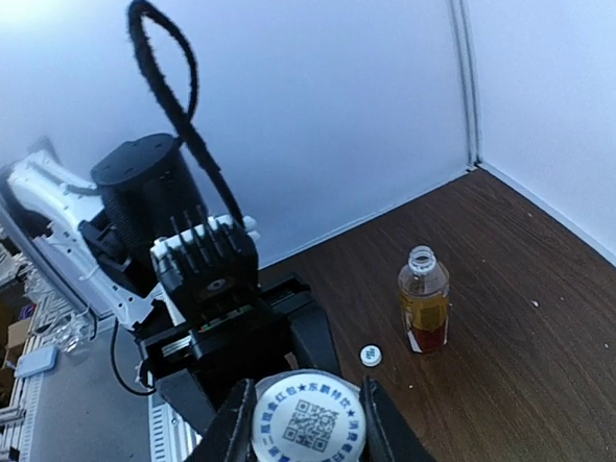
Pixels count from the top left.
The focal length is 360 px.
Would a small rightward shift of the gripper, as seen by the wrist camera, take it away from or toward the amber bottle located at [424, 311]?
toward

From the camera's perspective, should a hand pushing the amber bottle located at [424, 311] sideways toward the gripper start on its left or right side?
right

